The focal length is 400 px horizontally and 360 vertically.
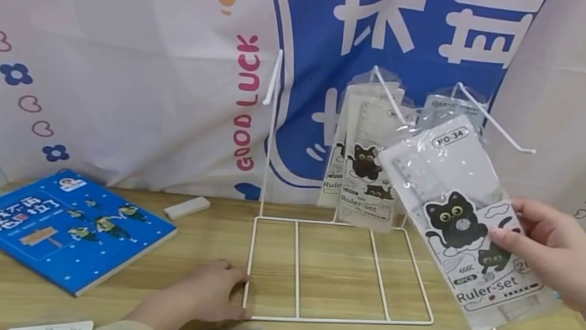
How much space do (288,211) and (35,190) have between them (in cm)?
36.0

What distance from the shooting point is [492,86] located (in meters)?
0.532

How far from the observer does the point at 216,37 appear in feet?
1.698

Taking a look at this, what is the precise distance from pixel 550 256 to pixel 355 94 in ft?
0.964

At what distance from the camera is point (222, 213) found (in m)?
0.654

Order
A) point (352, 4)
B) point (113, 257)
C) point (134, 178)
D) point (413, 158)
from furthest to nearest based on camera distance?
point (134, 178) → point (113, 257) → point (352, 4) → point (413, 158)

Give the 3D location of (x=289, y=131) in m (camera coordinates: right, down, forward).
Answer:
(-0.004, -0.054, 0.628)

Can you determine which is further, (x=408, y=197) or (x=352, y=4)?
(x=352, y=4)

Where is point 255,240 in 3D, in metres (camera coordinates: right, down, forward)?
(-0.057, 0.125, 0.611)

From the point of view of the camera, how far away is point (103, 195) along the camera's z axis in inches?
25.51

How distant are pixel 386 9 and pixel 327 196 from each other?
0.284 m

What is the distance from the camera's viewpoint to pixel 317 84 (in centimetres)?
56.6

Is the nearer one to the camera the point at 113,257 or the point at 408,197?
the point at 408,197

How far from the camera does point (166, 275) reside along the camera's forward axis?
1.774 ft

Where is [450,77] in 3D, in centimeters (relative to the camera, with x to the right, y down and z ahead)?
(20.8, -12.9, 53.3)

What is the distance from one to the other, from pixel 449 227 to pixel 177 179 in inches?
18.41

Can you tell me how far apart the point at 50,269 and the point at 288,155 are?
1.160 ft

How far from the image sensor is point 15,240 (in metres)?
0.558

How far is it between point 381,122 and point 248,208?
0.945ft

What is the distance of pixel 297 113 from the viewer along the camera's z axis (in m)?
0.595

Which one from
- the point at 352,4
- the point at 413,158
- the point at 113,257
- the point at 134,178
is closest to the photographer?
the point at 413,158

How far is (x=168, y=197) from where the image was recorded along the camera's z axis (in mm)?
684
